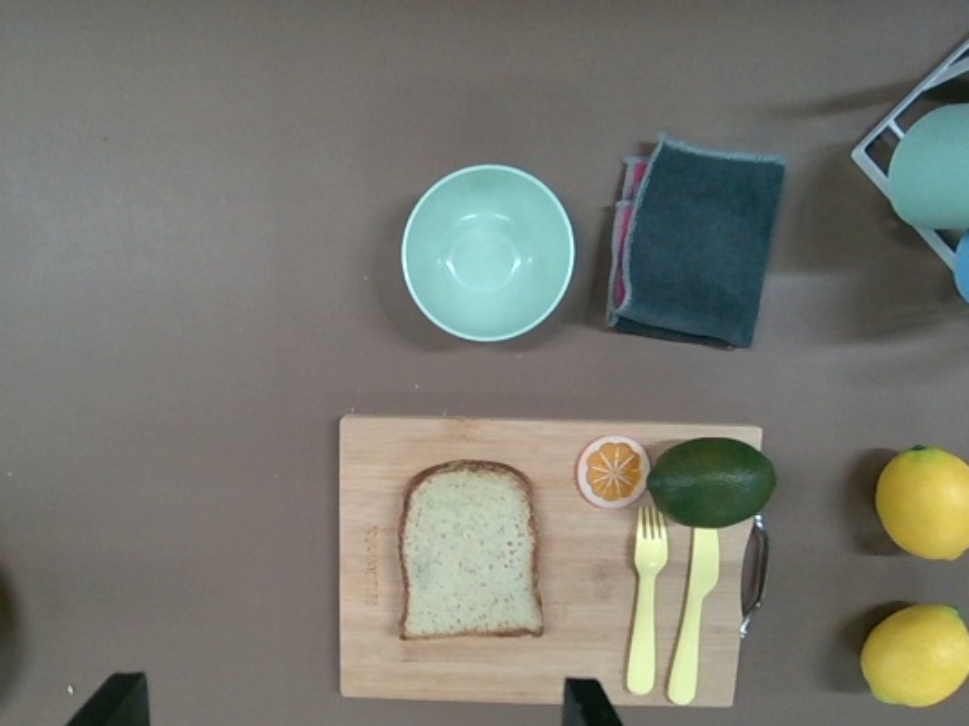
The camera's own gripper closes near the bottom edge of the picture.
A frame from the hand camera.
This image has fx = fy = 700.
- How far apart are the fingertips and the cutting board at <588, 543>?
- Approximately 428 mm.
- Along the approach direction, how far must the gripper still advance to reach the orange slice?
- Approximately 383 mm.
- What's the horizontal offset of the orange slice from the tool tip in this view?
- Right: 173 mm.
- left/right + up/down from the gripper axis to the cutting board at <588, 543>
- Right: 158 mm; down: 70 mm.
